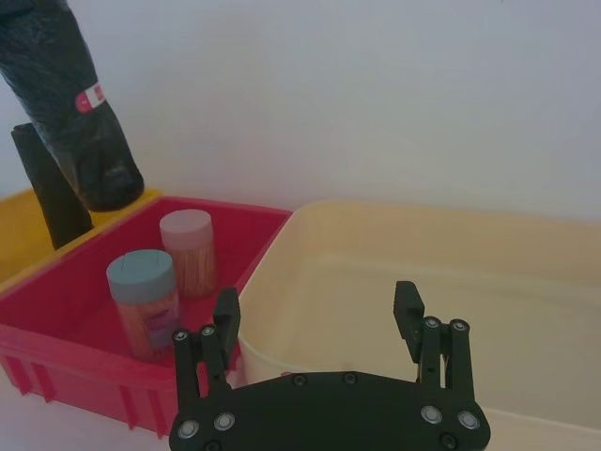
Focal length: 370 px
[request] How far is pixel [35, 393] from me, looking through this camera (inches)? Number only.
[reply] 11
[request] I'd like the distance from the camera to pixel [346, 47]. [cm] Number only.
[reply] 35
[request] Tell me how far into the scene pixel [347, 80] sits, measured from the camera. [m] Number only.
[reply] 0.36
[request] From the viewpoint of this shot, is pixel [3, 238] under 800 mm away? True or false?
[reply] true
